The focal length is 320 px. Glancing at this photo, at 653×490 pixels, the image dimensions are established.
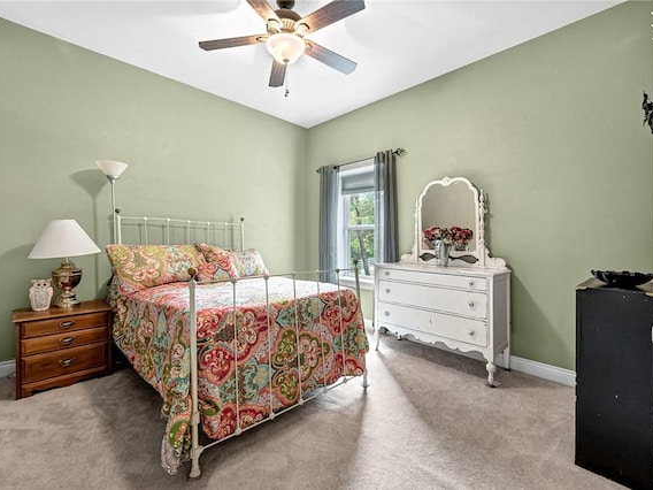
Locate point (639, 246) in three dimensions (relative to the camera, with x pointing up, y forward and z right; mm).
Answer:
(-12, 2243, 2155)

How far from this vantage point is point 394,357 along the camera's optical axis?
304cm

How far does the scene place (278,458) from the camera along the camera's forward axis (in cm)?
163

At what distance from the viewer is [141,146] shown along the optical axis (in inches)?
123

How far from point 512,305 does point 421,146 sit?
1.79m

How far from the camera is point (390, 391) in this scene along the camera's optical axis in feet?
7.80

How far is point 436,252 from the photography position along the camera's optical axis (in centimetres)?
311

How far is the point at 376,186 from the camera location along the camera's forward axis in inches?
147

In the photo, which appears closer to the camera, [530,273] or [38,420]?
[38,420]

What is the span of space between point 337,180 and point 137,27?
254cm

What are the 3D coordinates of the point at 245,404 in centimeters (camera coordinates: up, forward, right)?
(-86, 170, -44)

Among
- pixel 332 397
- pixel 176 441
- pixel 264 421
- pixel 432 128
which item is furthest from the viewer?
pixel 432 128

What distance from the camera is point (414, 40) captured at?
268cm

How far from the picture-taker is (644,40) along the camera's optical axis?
2.21 meters

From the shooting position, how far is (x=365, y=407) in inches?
84.4

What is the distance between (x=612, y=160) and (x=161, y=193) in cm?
389

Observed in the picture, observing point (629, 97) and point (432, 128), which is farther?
point (432, 128)

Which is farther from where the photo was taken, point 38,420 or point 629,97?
point 629,97

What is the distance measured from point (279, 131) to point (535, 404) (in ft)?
13.0

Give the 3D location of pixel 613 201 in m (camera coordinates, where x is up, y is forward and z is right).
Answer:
(0.31, 2.34, 2.06)

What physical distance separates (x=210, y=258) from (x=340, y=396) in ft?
5.65

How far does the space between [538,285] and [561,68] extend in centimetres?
174

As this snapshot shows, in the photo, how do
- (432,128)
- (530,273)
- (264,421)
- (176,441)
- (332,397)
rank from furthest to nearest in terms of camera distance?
(432,128) → (530,273) → (332,397) → (264,421) → (176,441)
